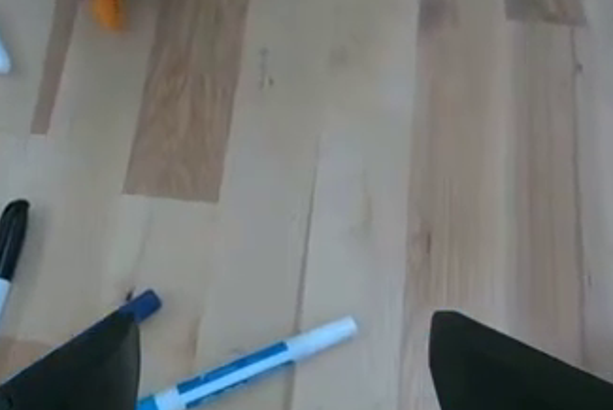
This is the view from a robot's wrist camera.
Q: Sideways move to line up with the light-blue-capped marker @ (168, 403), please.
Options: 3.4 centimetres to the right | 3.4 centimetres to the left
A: 3.4 centimetres to the left
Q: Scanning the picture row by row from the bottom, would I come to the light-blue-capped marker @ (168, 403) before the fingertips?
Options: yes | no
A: yes
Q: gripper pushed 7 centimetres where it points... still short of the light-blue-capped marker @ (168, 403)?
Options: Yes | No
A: Yes
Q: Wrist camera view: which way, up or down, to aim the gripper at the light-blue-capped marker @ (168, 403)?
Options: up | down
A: down
